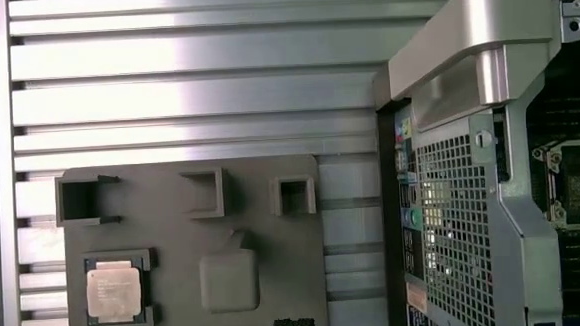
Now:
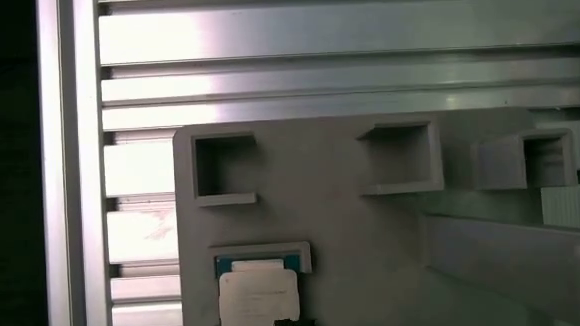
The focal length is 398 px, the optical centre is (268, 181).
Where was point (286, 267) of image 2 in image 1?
[132, 266]
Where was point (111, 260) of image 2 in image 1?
[20, 262]
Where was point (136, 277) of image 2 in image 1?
[38, 273]
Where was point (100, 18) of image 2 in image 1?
[14, 92]
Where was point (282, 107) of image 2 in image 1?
[140, 154]
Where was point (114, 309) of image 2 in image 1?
[22, 296]
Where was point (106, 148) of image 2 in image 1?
[17, 184]
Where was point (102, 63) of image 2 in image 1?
[15, 124]
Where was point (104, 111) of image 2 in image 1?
[16, 158]
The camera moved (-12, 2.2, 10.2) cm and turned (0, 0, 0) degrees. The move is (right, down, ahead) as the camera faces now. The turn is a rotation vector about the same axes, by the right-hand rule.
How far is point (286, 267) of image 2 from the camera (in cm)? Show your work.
In image 1: (132, 266)
Lens distortion: small
Without the rotation = (132, 266) rotated by (0, 0, 0) degrees = (132, 266)
Shift in x = 132 − 286 = -154 px
Pixels from centre = 132 − 268 = -136 px
Depth = (focal length × move right − pixels from centre × move ahead) / shift = (398 × (-12) − (-136) × 10.2) / (-154) = (-4776 − (-1387.2)) / (-154) = -3388.8 / (-154) = 22.0 cm
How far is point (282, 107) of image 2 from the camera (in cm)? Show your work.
In image 1: (140, 154)
Lens distortion: small
Without the rotation = (140, 154) rotated by (0, 0, 0) degrees = (140, 154)
Shift in x = 140 − 282 = -142 px
Pixels from centre = 140 − 268 = -128 px
Depth = (focal length × move right − pixels from centre × move ahead) / shift = (398 × (-12) − (-128) × 10.2) / (-142) = (-4776 − (-1305.6)) / (-142) = -3470.4 / (-142) = 24.4 cm
